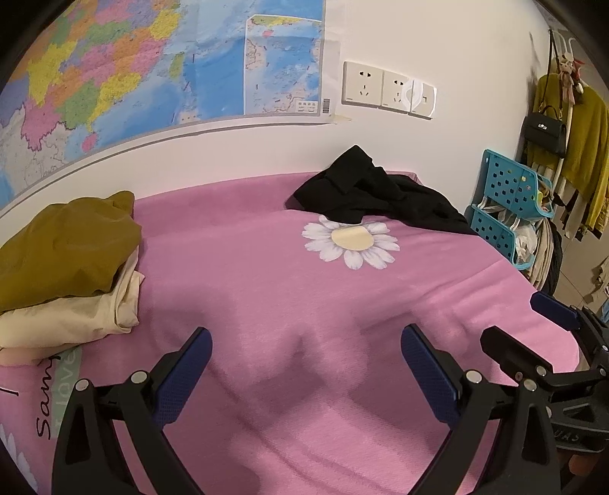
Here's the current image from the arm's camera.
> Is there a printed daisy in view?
Yes
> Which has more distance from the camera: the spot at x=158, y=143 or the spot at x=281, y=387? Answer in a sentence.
The spot at x=158, y=143 is further away.
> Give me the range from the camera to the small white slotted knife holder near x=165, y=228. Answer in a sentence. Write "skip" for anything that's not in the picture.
skip
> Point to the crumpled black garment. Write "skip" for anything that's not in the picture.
x=375, y=192
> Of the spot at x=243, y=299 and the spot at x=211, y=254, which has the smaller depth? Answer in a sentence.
The spot at x=243, y=299 is nearer.
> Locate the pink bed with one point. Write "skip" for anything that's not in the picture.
x=267, y=289
